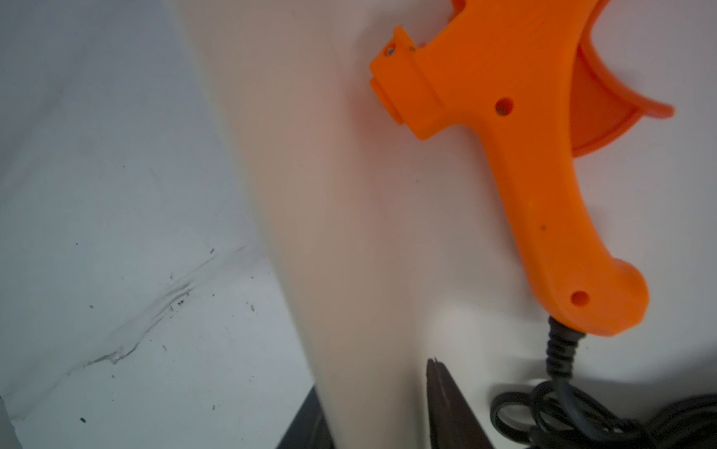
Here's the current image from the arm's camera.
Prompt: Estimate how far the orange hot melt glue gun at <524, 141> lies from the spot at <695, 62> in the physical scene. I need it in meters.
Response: 0.056 m

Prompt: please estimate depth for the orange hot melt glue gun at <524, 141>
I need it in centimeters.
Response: 7.5 cm

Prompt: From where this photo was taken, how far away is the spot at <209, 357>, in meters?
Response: 0.163 m

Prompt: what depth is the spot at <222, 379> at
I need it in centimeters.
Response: 16.5 cm

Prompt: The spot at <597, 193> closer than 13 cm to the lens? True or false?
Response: true

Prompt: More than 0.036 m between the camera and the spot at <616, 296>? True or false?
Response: true

